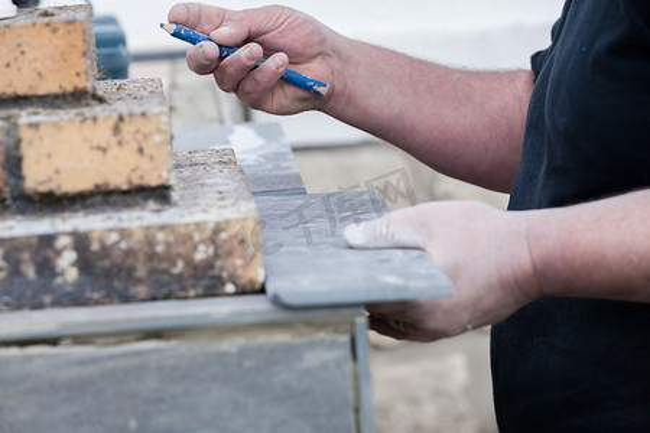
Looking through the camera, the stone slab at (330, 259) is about 95.1 centimetres away.
